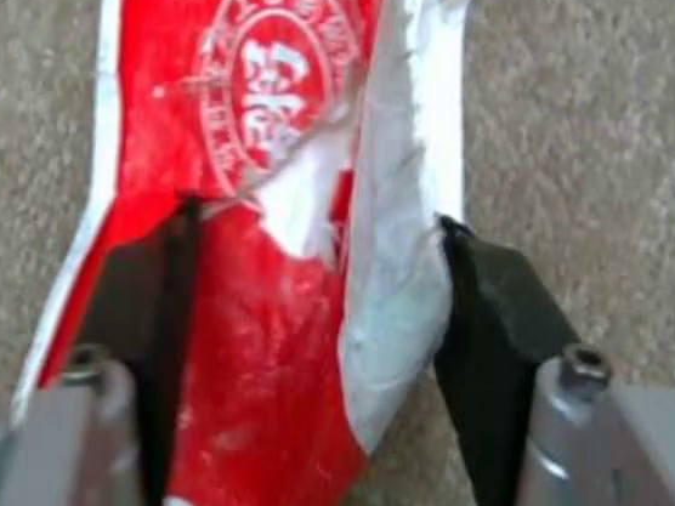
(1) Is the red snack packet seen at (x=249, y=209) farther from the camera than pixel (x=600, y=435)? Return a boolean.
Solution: True
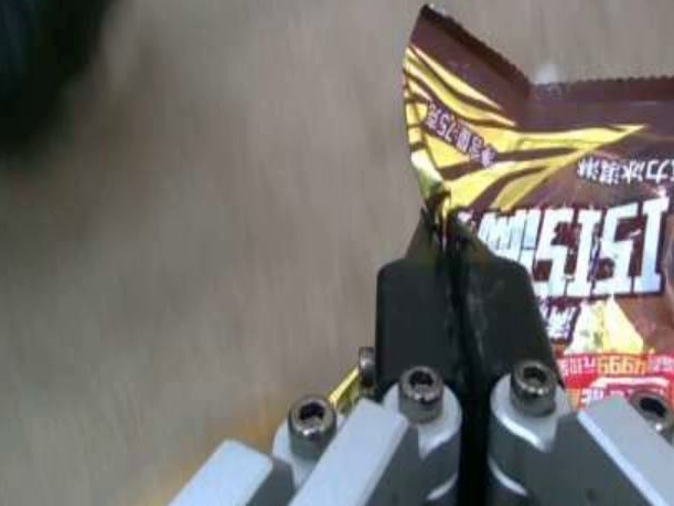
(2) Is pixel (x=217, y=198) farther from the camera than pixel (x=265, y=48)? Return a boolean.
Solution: False
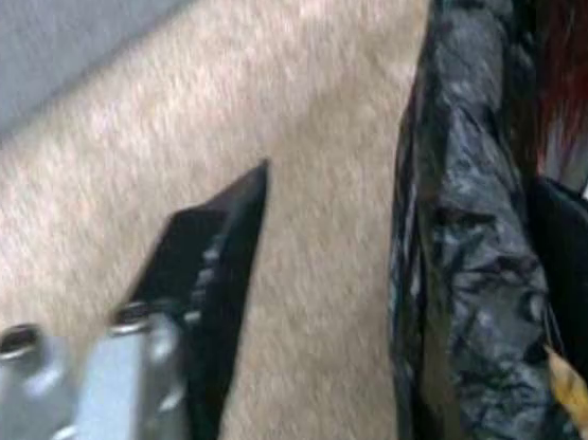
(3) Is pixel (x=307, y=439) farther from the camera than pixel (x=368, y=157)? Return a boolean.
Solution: False
